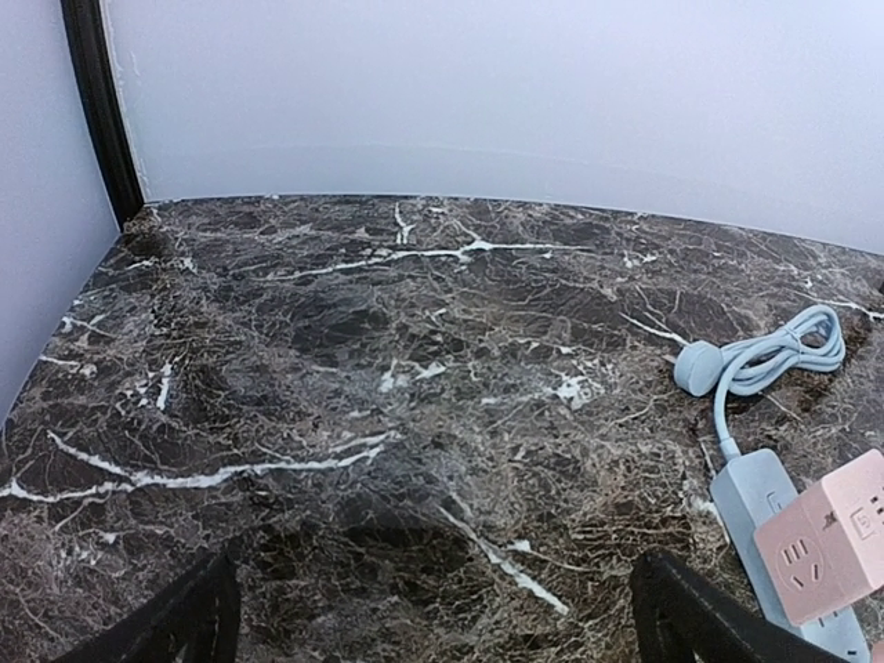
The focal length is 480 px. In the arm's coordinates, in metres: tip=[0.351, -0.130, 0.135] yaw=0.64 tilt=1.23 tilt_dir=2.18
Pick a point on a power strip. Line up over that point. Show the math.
Power strip: at (753, 486)
Spot straight below the gripper: (416, 658)
Error right in the image: about 0.185 m
Error up in the image: about 0.066 m
Image right, in the arm's axes = (cos(yaw), sin(yaw)) = (cos(0.64), sin(0.64)) = (0.802, 0.597)
Image up, in the arm's axes = (-sin(yaw), cos(yaw)) = (-0.597, 0.802)
Move = error right * image right + error up * image up = 0.185 * (0.802, 0.597) + 0.066 * (-0.597, 0.802) = (0.109, 0.163) m
New position = tip + move = (0.351, -0.130) + (0.109, 0.163) = (0.460, 0.033) m
Distance to move = sqrt(0.109^2 + 0.163^2) = 0.196 m
Already lined up (within 0.02 m)? 0.196 >= 0.02, so no
